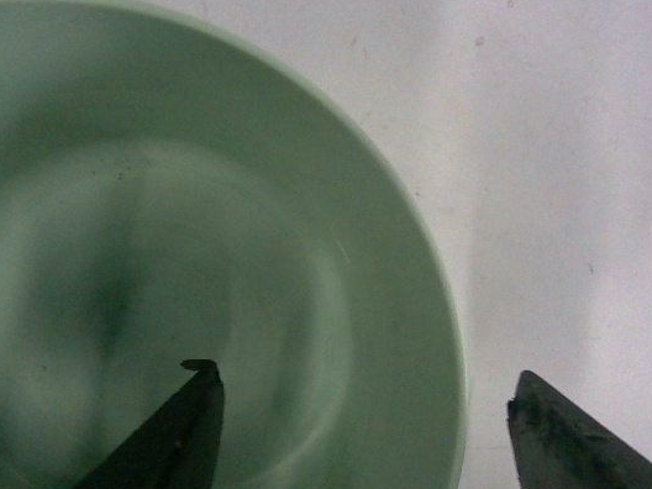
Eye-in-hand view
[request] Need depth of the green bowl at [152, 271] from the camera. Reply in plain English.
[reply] Somewhere near 12.0 cm.
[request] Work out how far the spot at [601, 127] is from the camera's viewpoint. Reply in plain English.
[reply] The camera is 12.6 cm from the spot at [601, 127].
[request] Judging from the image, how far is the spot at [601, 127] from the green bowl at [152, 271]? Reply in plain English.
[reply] About 11.7 cm.
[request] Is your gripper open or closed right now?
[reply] My gripper is open, with its two fingers wide apart.
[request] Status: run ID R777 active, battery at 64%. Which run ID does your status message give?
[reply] Run ID R777
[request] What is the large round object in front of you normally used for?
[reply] It is normally used for holding or serving food.
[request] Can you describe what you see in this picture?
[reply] A pale green bowl sits on a whitish surface, partly out of view at the left, with two dark gripper fingers at the bottom of the picture.
